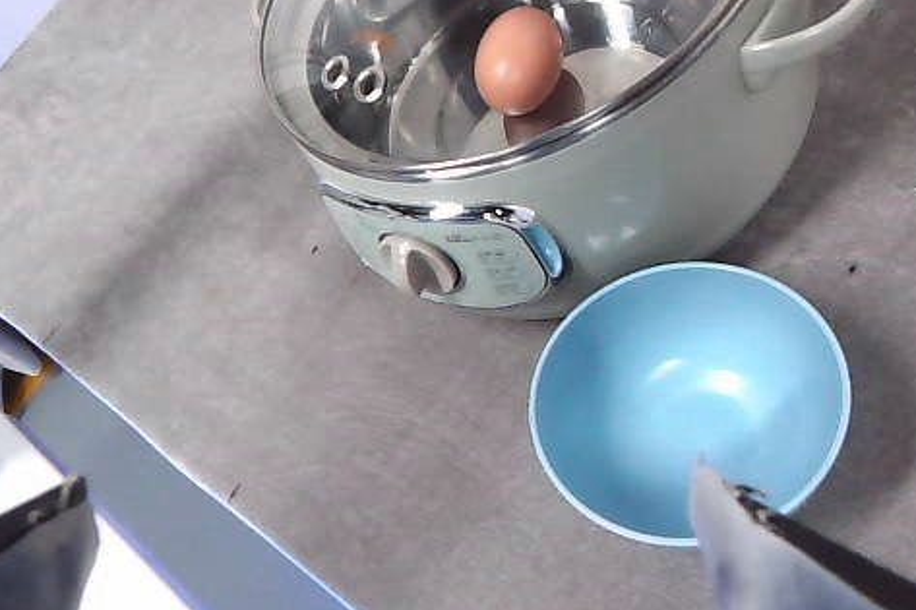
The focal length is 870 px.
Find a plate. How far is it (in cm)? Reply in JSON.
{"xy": [692, 399], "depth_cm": 38.9}
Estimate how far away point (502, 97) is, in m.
0.437
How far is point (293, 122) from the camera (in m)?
0.395
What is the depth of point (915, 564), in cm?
33.0
